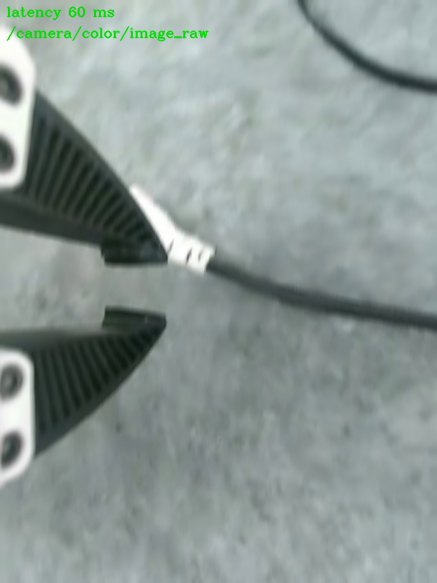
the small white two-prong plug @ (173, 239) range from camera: 146 millimeters.
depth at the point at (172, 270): 158 millimeters.
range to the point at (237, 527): 144 millimeters.
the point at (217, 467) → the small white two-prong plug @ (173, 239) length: 83 millimeters.
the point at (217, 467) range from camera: 147 millimeters.
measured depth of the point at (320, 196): 153 millimeters.
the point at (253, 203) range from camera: 156 millimeters.
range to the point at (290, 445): 144 millimeters.
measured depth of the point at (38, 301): 164 millimeters.
